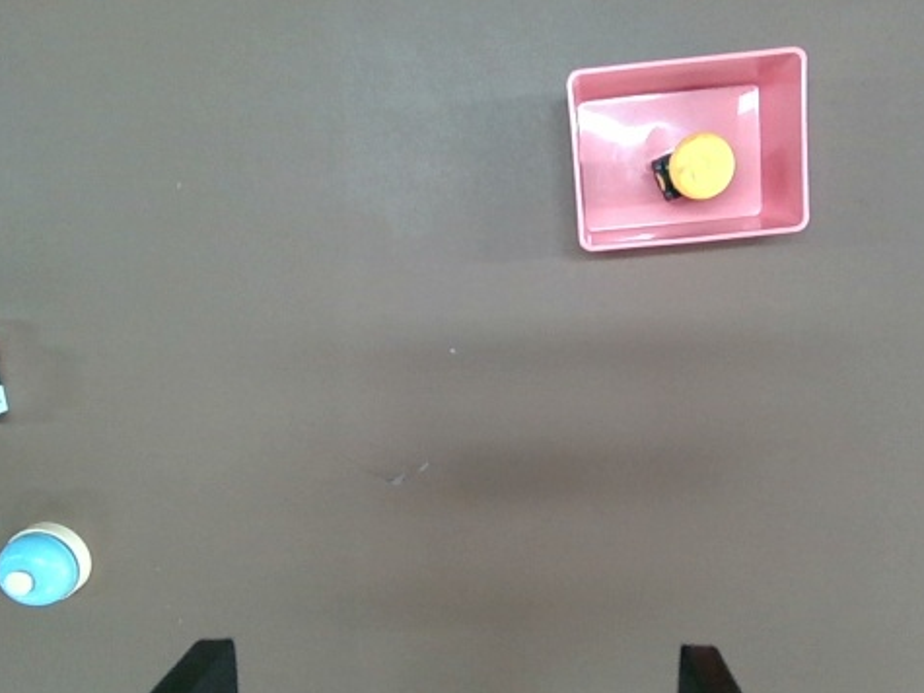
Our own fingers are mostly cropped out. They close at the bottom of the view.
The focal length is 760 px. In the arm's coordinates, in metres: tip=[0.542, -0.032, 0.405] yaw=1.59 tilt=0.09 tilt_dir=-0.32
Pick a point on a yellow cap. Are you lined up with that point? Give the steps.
Yellow cap: at (701, 162)
Going straight down, the gripper lands at: (511, 359)
Offset right in the image ≈ 0.118 m
Offset up in the image ≈ 0.132 m
Image right, in the arm's axes = (cos(yaw), sin(yaw)) = (cos(1.59), sin(1.59)) = (-0.019, 1.000)
Image up, in the arm's axes = (-sin(yaw), cos(yaw)) = (-1.000, -0.019)
Move = offset right × image right + offset up × image up = 0.118 × (-0.019, 1.000) + 0.132 × (-1.000, -0.019) = (-0.134, 0.115) m
Goal = tip + move = (0.542, -0.032) + (-0.134, 0.115) = (0.408, 0.083) m
Length of the move = √((-0.134)² + 0.115²) = 0.177 m
Lined up (within 0.02 m)? 0.177 ≥ 0.02, so no
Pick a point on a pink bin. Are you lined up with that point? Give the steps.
Pink bin: at (633, 109)
Going straight down, the gripper lands at: (511, 359)
Offset right in the image ≈ 0.086 m
Offset up in the image ≈ 0.174 m
Image right, in the arm's axes = (cos(yaw), sin(yaw)) = (cos(1.59), sin(1.59)) = (-0.019, 1.000)
Image up, in the arm's axes = (-sin(yaw), cos(yaw)) = (-1.000, -0.019)
Move = offset right × image right + offset up × image up = 0.086 × (-0.019, 1.000) + 0.174 × (-1.000, -0.019) = (-0.176, 0.083) m
Goal = tip + move = (0.542, -0.032) + (-0.176, 0.083) = (0.366, 0.051) m
Length of the move = √((-0.176)² + 0.083²) = 0.195 m
Lined up (within 0.02 m)? 0.195 ≥ 0.02, so no
